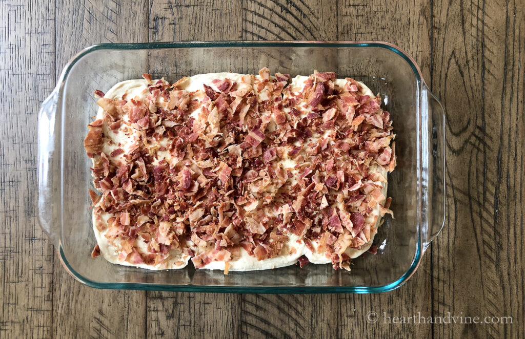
How far is the clear glass pan handle at (433, 167) from me, looking through this camera? Use a full sentence.
The clear glass pan handle at (433, 167) appears at a camera distance of 16.4 inches.
Depth estimate for the glass baking dish at (246, 57), please. Use a full sentence.
The camera sees the glass baking dish at (246, 57) at a depth of 17.3 inches.
Give the depth of the point at (92, 13) relative to the camera. Use a full sentence.
Relative to the camera, the point at (92, 13) sits at a depth of 18.6 inches.
what is distance of the point at (47, 253) to the camera
Use a full sentence.
The estimated depth of the point at (47, 253) from the camera is 18.7 inches.
Find the depth of the point at (39, 66). Use a full sentence.
From the viewpoint of this photo, the point at (39, 66) is 18.8 inches away.
i need the depth for the point at (17, 242)
Use a full sentence.
The distance between the camera and the point at (17, 242) comes out to 18.8 inches.
